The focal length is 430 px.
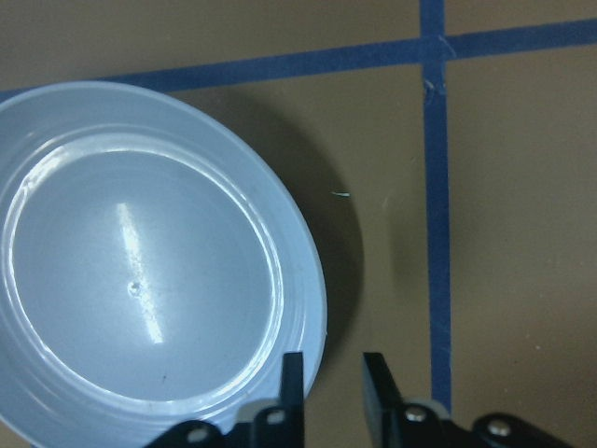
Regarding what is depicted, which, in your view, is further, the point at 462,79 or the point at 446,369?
the point at 446,369

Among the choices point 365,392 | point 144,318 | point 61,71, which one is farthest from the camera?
point 144,318

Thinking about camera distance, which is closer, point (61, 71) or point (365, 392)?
point (365, 392)

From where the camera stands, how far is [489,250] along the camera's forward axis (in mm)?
200

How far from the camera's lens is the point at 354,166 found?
19.9 cm

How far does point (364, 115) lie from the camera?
19.3 cm

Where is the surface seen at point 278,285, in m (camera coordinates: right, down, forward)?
(-0.011, 0.030, 0.210)

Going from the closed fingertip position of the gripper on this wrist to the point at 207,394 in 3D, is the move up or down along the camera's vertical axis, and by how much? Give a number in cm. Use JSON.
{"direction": "down", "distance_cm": 3.4}

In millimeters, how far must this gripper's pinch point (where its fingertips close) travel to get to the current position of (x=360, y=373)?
69

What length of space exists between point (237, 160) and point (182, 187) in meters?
0.036

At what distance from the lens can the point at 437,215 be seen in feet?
0.655

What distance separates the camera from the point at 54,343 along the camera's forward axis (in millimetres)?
236

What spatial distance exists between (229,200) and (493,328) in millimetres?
142

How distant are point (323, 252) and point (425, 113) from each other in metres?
0.079

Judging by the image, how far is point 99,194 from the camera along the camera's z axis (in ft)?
0.709

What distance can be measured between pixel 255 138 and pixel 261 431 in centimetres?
13.1

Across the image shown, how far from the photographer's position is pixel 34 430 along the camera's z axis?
234 millimetres

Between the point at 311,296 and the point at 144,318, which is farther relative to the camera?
the point at 144,318

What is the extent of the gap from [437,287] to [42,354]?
21.3 cm

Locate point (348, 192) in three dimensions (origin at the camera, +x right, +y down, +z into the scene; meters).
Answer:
(0.022, -0.015, 0.202)

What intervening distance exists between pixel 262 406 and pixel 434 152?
0.502ft

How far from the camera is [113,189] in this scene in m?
0.215

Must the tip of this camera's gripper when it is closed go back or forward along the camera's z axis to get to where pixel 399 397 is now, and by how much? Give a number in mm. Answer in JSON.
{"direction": "back", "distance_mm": 35}

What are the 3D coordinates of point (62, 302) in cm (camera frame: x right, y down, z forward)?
(-12.7, 4.2, 23.0)

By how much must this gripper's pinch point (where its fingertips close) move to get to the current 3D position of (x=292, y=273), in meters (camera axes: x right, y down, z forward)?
(-0.016, -0.034, 0.044)

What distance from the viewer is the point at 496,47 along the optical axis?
180 mm

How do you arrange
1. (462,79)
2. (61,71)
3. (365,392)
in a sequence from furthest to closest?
(61,71) → (462,79) → (365,392)
